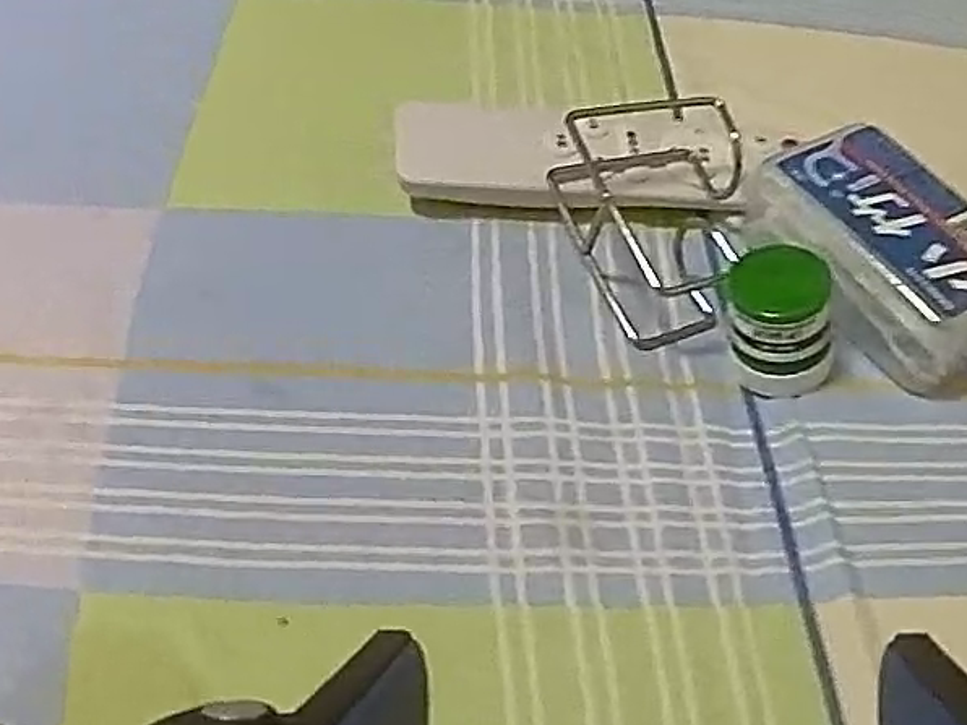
(1) If the image were flipped top-to-bottom, would the green-capped little jar lie to the left or right of the white remote?
Solution: Right.
(2) Cutting a strip off one side of this photo to lose the white remote but keep the green-capped little jar, which side should I cut, left or right?
Solution: Left.
